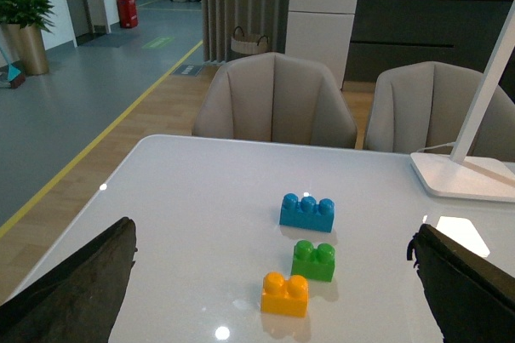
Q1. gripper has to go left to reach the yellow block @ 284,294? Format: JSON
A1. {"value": false}

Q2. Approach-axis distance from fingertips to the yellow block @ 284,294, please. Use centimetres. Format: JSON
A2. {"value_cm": 22.4}

